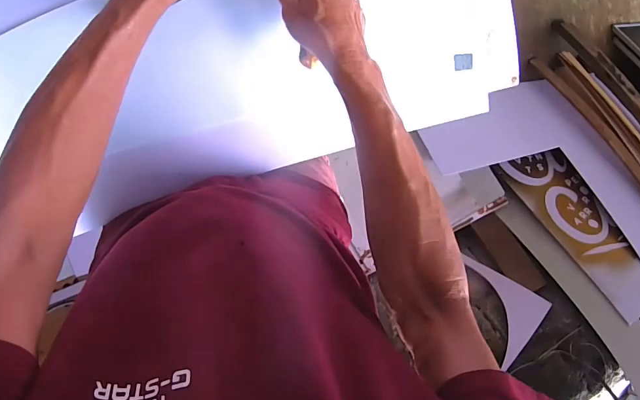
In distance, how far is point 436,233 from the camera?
1.118ft

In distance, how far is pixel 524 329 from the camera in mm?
924

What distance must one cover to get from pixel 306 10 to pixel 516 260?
1013mm

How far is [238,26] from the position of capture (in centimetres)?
43.3

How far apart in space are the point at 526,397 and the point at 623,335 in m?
0.875

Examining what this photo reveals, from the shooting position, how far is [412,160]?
348 mm

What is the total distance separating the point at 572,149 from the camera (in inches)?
47.71

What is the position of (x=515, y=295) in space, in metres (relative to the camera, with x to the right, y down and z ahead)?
(0.552, 0.244, 1.004)

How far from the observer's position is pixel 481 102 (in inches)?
21.80

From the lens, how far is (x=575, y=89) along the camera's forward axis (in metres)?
1.296

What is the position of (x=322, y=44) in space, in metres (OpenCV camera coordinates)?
(0.006, -0.137, 0.336)

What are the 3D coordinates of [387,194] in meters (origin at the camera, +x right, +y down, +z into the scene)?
(0.059, -0.005, 0.349)

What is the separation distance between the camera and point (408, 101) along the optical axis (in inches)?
20.44

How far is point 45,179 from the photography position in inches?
8.28
